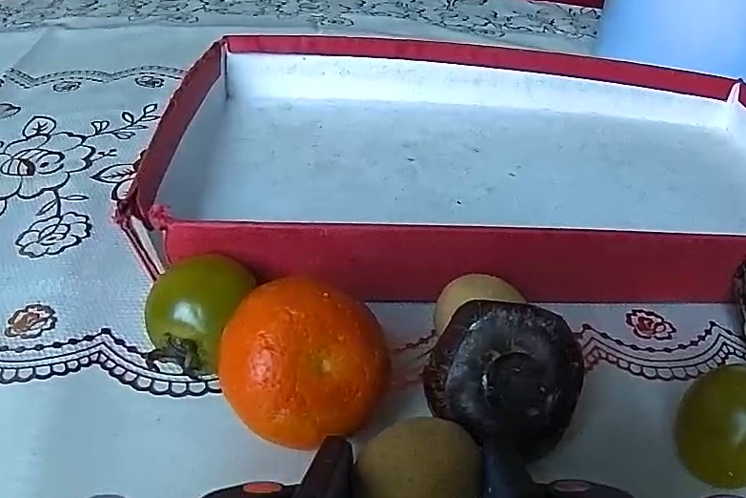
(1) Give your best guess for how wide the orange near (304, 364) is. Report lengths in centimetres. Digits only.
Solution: 4.2
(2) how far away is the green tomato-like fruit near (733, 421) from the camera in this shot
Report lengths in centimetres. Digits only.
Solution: 17.6
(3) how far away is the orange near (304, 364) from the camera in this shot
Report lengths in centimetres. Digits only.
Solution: 17.0
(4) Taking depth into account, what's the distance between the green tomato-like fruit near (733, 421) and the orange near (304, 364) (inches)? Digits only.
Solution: 4.5
